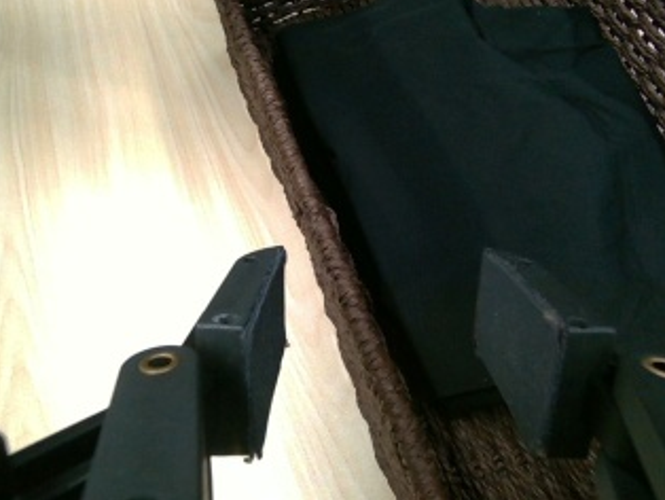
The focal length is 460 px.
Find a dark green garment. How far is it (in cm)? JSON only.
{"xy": [481, 121], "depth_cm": 26.6}
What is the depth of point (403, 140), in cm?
27.5
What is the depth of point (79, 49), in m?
0.365
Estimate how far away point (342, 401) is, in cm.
25.2
